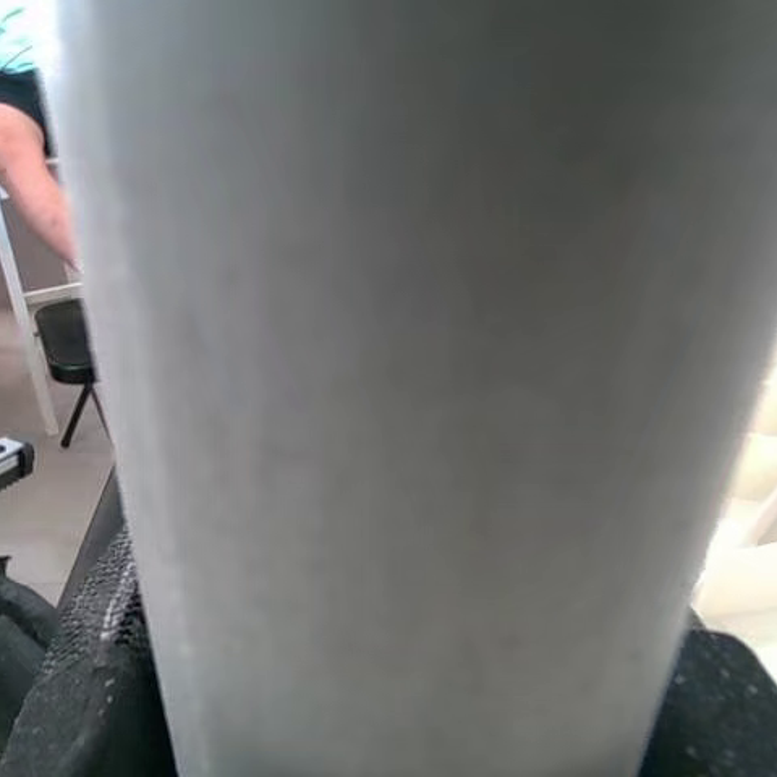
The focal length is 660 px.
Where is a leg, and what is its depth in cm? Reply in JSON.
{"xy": [421, 373], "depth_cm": 4.7}
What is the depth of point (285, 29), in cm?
4.0
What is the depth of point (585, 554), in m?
0.053
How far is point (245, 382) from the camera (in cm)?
4.9
